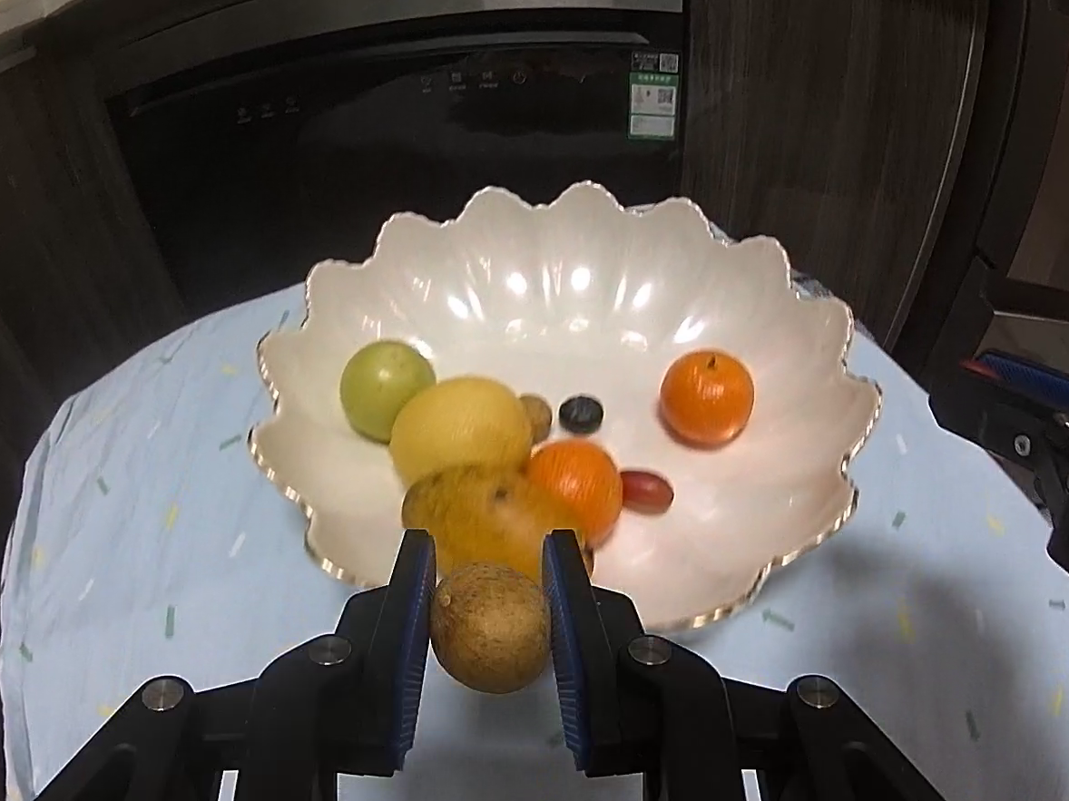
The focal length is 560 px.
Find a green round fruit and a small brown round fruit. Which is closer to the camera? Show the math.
Green round fruit: at (386, 375), depth ≈ 25.6 cm
Small brown round fruit: at (486, 612), depth ≈ 10.5 cm
Compare the depths: 10.5 < 25.6
Closer: small brown round fruit
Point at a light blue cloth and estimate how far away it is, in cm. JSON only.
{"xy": [154, 555], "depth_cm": 24.7}
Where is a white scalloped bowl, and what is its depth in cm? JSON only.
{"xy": [577, 293], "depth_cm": 33.9}
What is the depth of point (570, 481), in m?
0.21
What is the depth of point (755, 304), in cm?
28.6
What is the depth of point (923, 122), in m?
0.38
